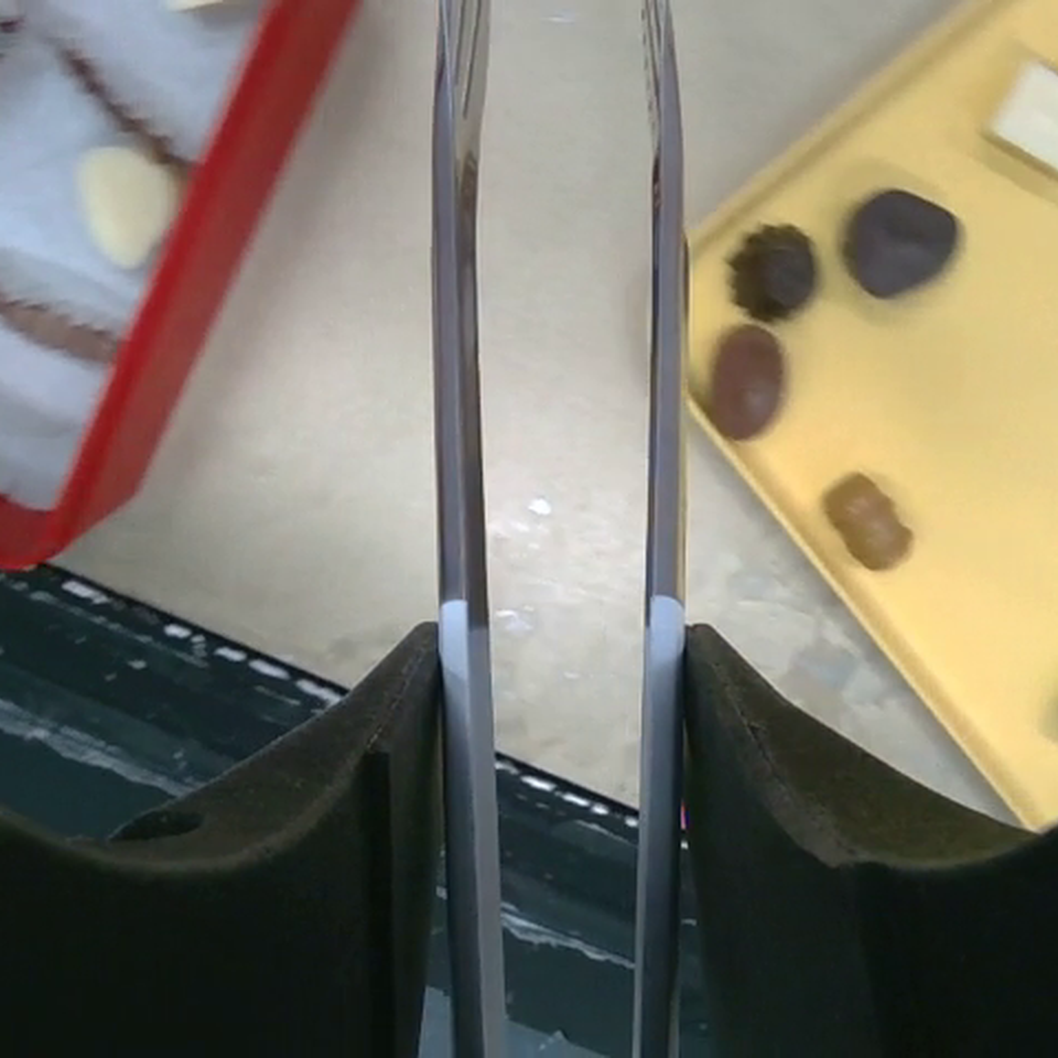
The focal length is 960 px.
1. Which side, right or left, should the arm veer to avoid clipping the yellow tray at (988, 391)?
Left
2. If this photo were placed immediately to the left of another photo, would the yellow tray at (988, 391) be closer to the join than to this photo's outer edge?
Yes
